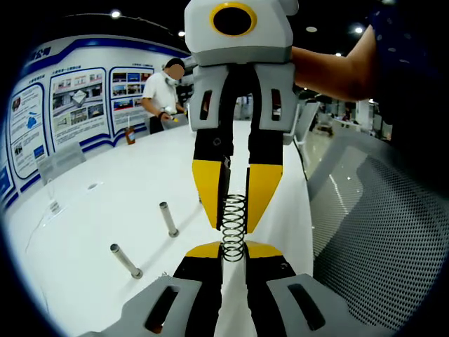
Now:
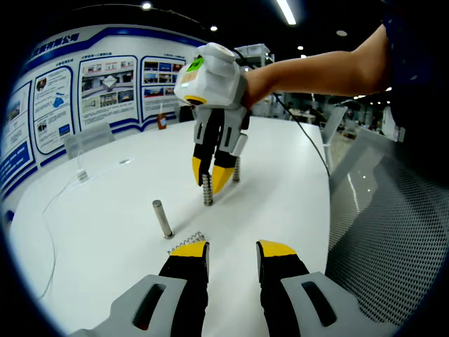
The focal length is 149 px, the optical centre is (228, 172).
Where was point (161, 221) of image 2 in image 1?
[125, 263]
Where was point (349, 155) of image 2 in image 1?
[328, 156]
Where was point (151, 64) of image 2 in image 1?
[120, 76]
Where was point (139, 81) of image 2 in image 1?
[108, 93]
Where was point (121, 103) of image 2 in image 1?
[91, 119]
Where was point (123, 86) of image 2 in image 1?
[93, 100]
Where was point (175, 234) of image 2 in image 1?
[143, 272]
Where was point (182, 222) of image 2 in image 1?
[149, 258]
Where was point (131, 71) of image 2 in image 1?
[100, 84]
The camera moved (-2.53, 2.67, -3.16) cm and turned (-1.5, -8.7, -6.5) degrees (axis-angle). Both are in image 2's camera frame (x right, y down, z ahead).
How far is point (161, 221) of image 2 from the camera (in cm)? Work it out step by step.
In image 1: (125, 263)
Lens distortion: too large to triangulate
Depth by eye ≈ 16.5 cm
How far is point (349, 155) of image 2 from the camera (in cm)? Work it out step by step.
In image 1: (328, 156)
Lens distortion: too large to triangulate
Depth by eye ≈ 28.2 cm
